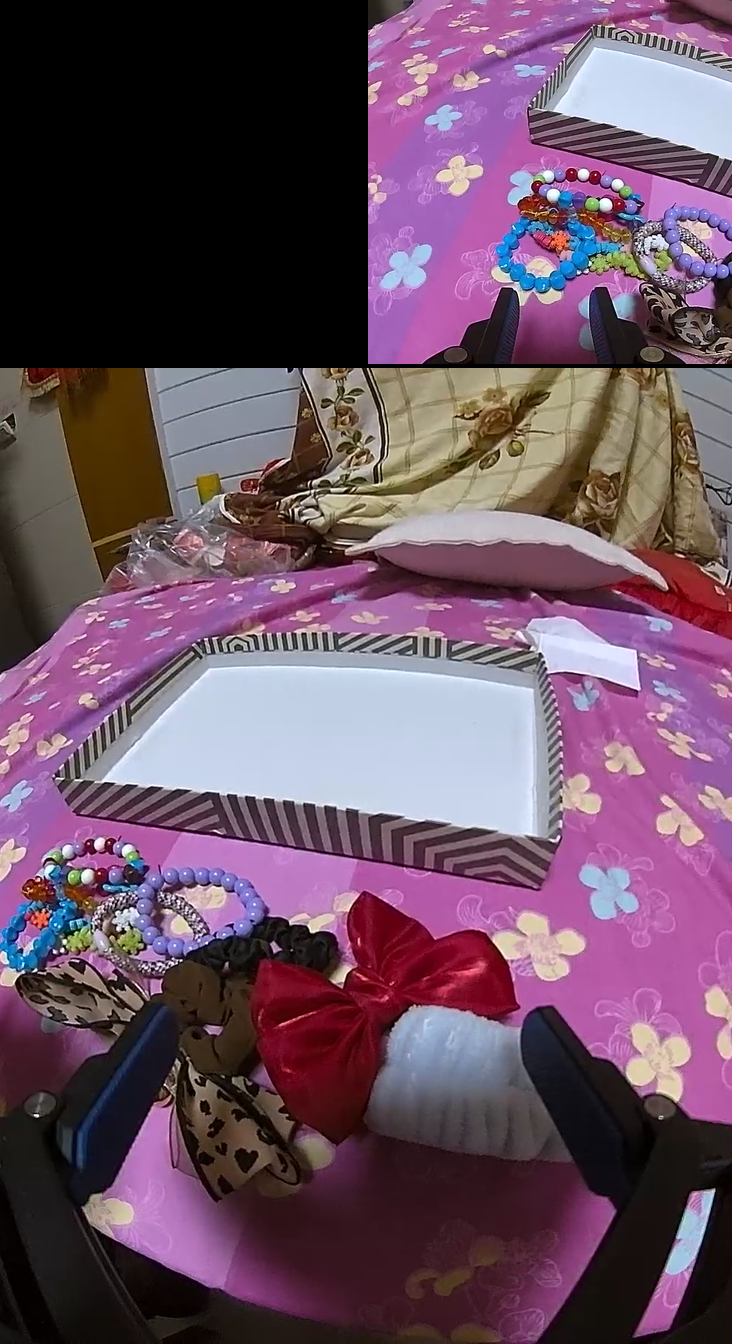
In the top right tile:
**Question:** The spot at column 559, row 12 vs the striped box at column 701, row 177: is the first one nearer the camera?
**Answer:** No.

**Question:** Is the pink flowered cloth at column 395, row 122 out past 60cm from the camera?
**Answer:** No.

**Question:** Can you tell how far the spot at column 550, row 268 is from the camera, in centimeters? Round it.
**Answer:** 19

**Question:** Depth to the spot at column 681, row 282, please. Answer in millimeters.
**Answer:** 170

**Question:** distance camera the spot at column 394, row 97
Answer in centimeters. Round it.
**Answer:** 33

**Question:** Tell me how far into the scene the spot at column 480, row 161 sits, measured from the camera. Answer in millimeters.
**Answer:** 258

